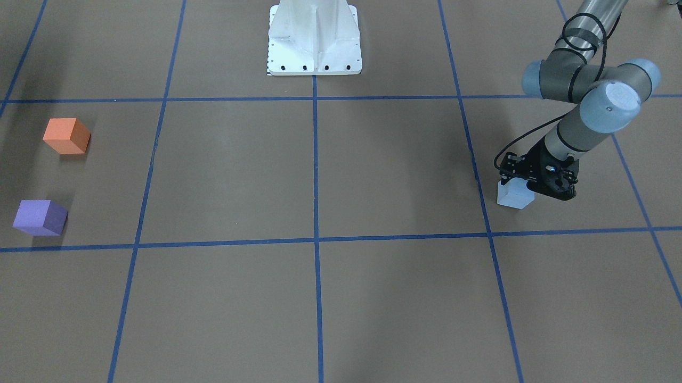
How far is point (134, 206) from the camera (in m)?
0.85
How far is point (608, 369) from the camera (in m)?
0.75
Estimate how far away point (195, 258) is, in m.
0.81
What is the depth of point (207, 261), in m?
0.81
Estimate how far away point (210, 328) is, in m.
0.75
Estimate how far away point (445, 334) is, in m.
0.76
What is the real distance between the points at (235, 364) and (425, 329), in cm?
38.9
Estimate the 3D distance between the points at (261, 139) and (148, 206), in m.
0.31
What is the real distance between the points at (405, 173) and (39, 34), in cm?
109.7
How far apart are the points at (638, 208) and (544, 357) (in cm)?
46.3
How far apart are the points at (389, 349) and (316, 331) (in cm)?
15.4
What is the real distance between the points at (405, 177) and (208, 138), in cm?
50.6
